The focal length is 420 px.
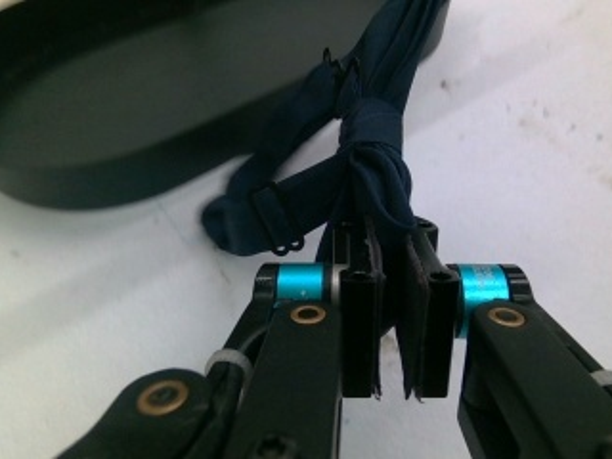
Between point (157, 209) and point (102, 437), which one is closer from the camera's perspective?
point (102, 437)

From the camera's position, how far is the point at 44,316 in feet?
0.557

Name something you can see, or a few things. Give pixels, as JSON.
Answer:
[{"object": "dark navy bow tie", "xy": [370, 159]}]

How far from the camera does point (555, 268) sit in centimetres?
17.0

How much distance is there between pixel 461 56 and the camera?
0.849 ft

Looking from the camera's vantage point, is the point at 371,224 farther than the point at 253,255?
No

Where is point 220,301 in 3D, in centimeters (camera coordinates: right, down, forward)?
(-3.4, 2.9, 16.9)

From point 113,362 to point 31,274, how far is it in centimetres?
5.8

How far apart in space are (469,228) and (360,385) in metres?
0.122

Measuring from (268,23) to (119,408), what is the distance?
28.0 centimetres

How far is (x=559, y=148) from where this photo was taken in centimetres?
21.0

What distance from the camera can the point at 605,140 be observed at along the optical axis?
8.31 inches

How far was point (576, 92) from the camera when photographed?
235 millimetres

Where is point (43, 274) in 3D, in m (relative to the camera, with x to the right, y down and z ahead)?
(-0.109, 0.019, 0.181)

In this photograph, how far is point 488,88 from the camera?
240 millimetres

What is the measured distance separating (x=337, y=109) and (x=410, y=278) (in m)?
0.078

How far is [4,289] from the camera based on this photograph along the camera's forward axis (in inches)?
7.00

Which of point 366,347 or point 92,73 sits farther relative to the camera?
point 92,73
